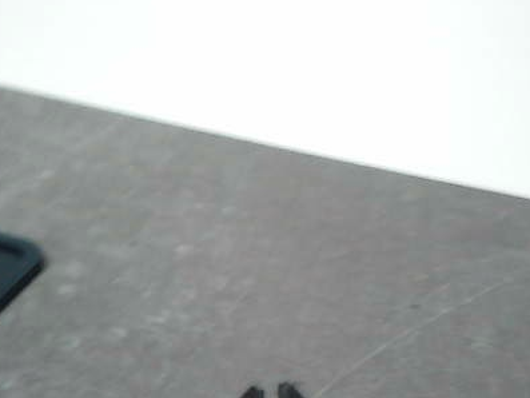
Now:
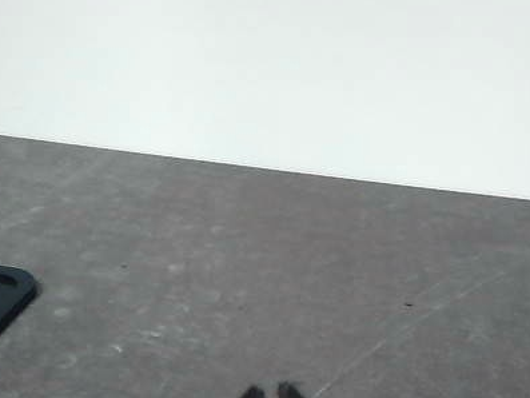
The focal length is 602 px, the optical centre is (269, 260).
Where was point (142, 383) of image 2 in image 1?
[142, 372]
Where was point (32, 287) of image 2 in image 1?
[39, 260]
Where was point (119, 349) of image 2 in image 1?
[122, 333]
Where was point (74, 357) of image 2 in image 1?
[76, 338]
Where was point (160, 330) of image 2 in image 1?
[164, 316]
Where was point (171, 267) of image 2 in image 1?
[180, 249]
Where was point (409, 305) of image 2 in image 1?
[415, 307]
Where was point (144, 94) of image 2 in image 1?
[163, 60]
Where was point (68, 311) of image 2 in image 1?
[73, 289]
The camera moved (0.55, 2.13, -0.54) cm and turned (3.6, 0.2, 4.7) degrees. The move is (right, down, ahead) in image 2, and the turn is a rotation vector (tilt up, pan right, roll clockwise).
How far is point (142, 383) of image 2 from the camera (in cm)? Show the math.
Same point in image 1: (142, 372)
Lens distortion: small
Without the rotation = (142, 372) rotated by (-3.6, -0.2, -4.7) degrees = (149, 422)
Disparity in y = 422 - 383 = 39 px
Pixels from centre = 422 - 260 = 162 px
Depth = (focal length * move down - pixels from centre * move ahead) / disparity = (602 * 2.13 - 162 * (-0.54)) / 39 = (1282.26 - (-87.48)) / 39 = 1369.74 / 39 = 35.1 cm
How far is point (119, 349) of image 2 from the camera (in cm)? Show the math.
Same point in image 1: (122, 333)
Lens distortion: small
Without the rotation = (122, 333) rotated by (-3.6, -0.2, -4.7) degrees = (126, 384)
Disparity in y = 384 - 349 = 35 px
Pixels from centre = 384 - 260 = 124 px
Depth = (focal length * move down - pixels from centre * move ahead) / disparity = (602 * 2.13 - 124 * (-0.54)) / 35 = (1282.26 - (-66.96)) / 35 = 1349.22 / 35 = 38.5 cm
